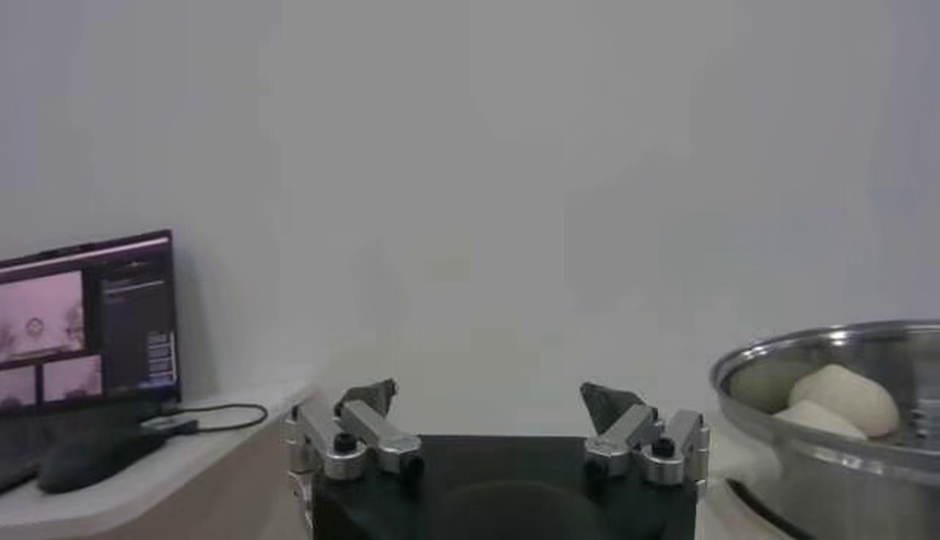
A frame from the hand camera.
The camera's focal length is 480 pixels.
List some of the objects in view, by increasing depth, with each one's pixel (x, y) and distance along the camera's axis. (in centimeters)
- metal steamer pot: [829, 486], 27.5 cm
- white steamed bun: [811, 414], 37.1 cm
- white steamed bun: [865, 404], 39.8 cm
- black computer mouse: [82, 461], 42.9 cm

